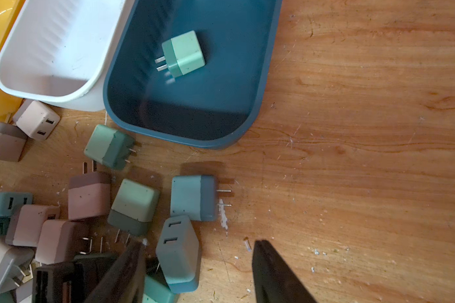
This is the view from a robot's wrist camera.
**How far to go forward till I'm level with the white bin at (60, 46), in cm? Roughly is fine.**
About 31 cm along the axis.

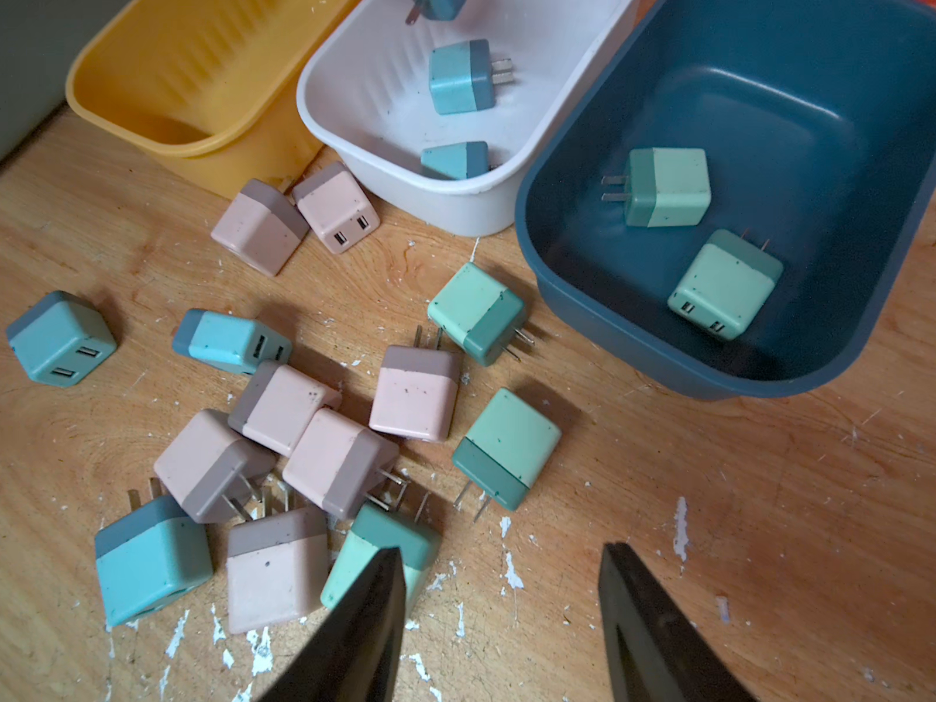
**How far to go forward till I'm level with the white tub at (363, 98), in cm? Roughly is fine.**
About 27 cm along the axis.

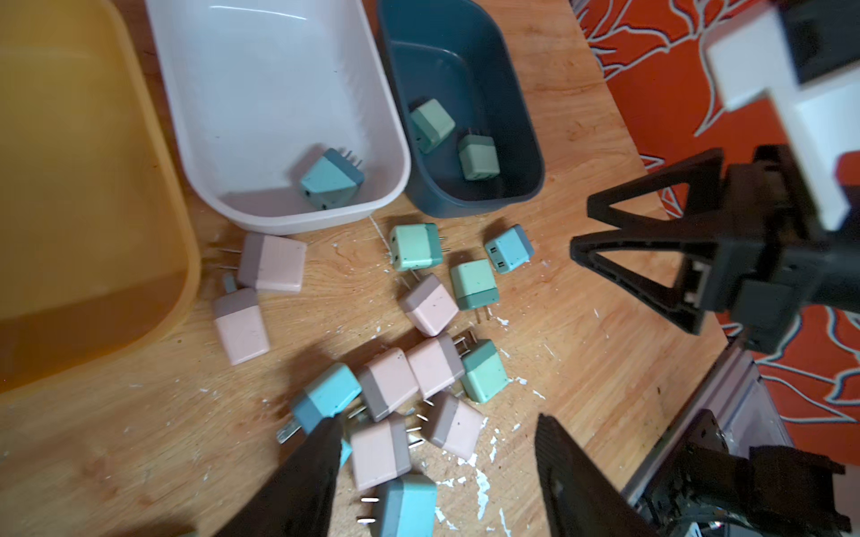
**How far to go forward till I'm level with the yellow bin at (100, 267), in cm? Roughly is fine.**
About 12 cm along the axis.

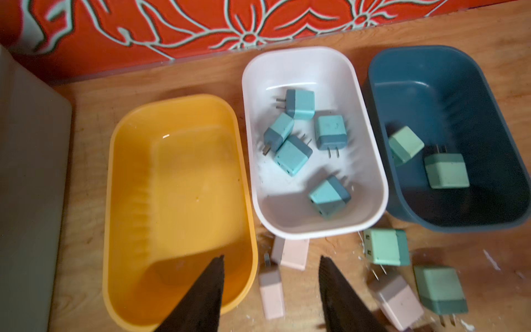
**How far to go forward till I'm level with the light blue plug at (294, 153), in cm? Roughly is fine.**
About 18 cm along the axis.

